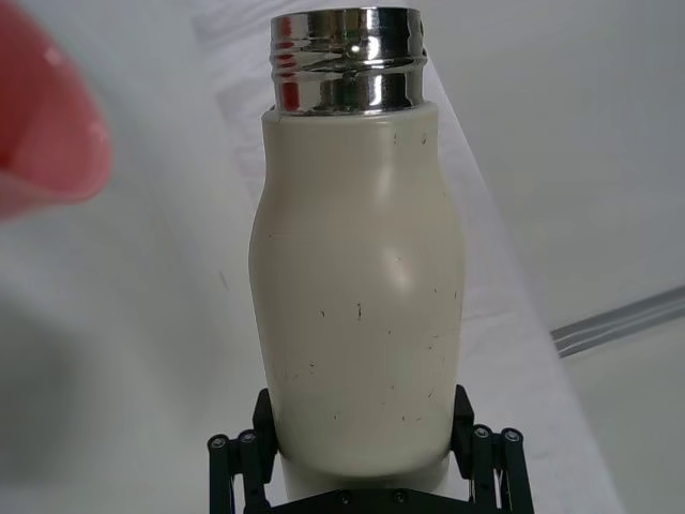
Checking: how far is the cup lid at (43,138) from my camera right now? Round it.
Somewhere near 14cm.

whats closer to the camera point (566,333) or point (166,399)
I'd say point (166,399).

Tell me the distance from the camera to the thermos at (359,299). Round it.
Roughly 12cm from the viewpoint.

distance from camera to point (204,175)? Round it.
Maybe 46cm.

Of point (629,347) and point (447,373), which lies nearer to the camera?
Closer: point (447,373)

